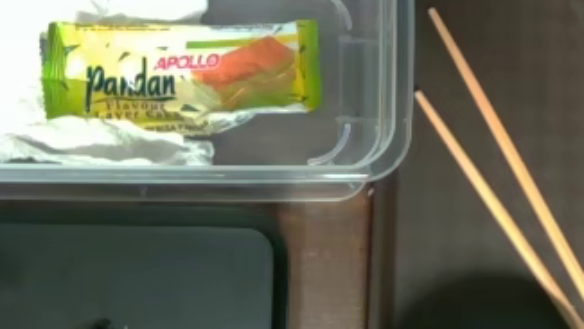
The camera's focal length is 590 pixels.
Relative to the camera, the spot at pixel column 565, row 74 sits at a depth of 33 cm.
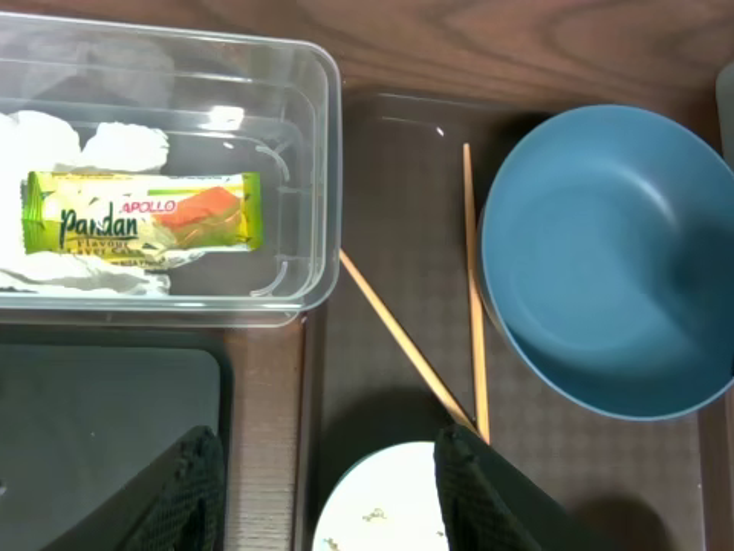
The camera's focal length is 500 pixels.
Relative to the camera, the spot at pixel column 0, row 371 sits at a depth of 28 cm.
